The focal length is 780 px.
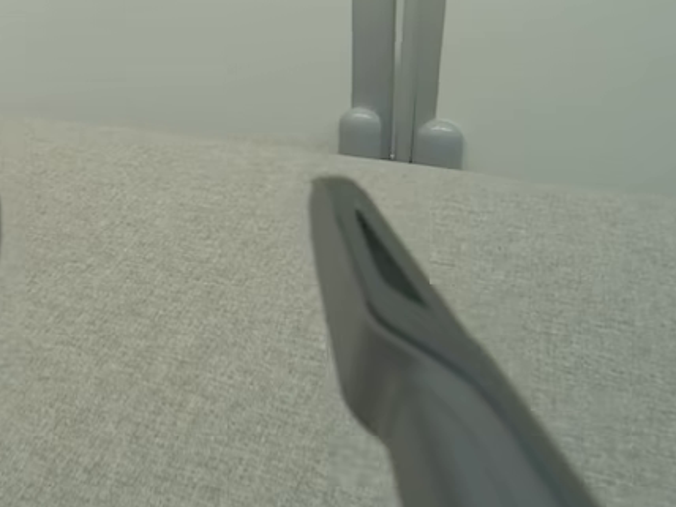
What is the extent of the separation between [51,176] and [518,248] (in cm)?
22.7

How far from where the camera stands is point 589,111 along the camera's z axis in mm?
682

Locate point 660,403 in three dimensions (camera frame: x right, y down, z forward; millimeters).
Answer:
(98, 45, 288)

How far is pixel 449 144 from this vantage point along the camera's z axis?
0.725m

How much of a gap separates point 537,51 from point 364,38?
0.138m

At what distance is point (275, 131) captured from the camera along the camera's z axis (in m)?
0.776

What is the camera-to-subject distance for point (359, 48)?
0.707 meters

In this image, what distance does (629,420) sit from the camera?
11.05 inches

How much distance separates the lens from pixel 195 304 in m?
0.313

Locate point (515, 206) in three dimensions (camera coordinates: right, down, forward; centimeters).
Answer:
(7.8, -2.3, 38.9)

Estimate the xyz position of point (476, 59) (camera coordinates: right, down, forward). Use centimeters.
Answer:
(11.2, -16.1, 67.9)

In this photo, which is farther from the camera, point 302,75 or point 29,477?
point 302,75

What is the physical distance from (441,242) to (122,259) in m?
0.136

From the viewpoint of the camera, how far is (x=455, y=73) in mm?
692

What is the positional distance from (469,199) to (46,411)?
0.220m

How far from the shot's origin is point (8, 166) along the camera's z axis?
0.403m

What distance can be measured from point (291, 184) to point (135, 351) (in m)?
0.146

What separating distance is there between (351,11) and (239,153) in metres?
0.301

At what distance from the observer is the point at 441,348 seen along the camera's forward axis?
0.287ft
